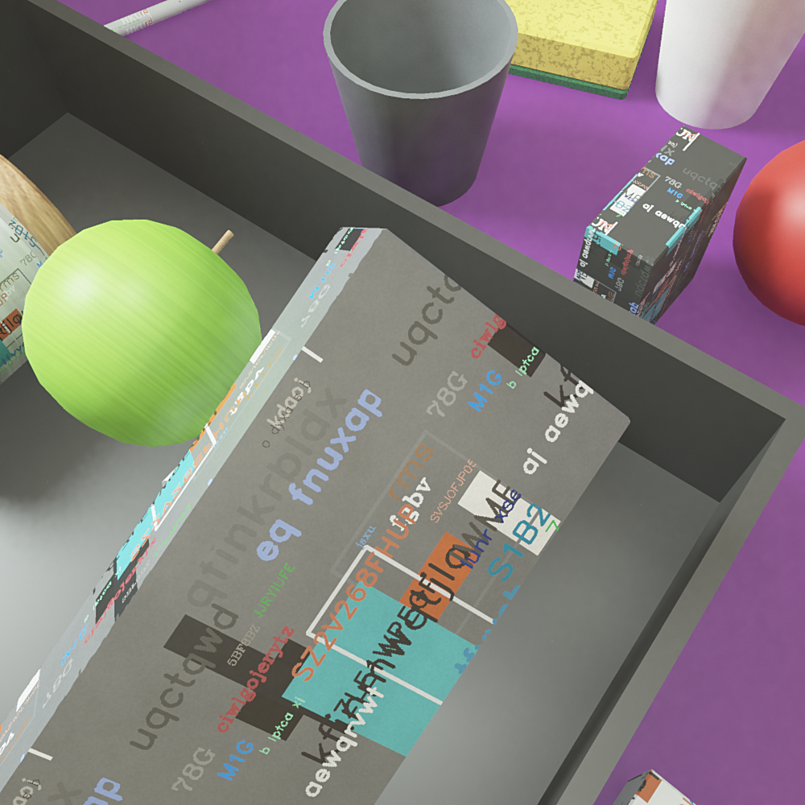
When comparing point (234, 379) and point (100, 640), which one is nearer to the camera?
point (100, 640)

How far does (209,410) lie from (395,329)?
0.329 feet

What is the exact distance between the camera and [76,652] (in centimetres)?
20.7

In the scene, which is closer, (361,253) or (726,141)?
(361,253)

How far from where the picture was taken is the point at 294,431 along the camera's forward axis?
19.8cm

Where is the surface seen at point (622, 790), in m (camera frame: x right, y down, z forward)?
(0.076, 0.134, 0.295)

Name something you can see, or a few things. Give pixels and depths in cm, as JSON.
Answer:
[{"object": "box", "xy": [659, 225], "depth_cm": 31.9}]

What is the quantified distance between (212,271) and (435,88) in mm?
215

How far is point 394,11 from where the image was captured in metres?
0.403

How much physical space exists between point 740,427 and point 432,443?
0.471 feet

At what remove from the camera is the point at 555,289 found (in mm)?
310

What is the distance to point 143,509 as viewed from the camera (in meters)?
0.349

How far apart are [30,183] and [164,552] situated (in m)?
0.204

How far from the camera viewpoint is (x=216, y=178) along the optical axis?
0.410 meters

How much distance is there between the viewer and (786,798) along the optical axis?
0.295 meters

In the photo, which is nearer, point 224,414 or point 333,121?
point 224,414

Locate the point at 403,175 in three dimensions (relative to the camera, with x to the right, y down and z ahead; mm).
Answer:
(1, -107, 403)

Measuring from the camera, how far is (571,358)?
0.335m
